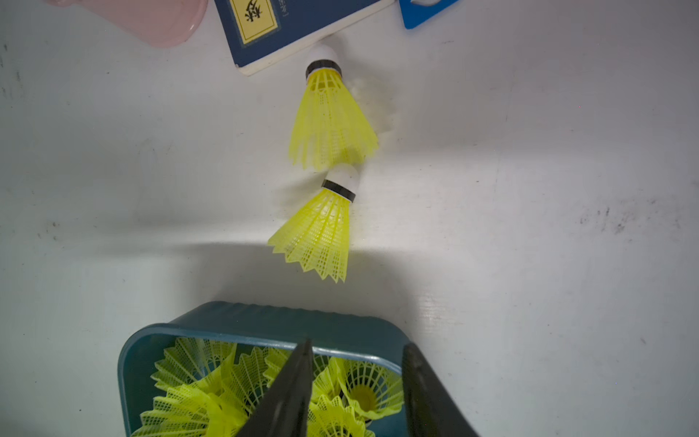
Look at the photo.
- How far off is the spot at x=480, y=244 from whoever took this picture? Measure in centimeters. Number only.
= 19.4
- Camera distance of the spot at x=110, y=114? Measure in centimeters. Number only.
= 23.1
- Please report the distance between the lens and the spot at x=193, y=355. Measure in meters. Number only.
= 0.229
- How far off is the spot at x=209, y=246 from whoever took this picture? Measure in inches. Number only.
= 9.2
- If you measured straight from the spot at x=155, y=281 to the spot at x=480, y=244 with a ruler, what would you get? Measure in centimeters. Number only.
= 31.1
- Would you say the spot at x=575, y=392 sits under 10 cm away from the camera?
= No.
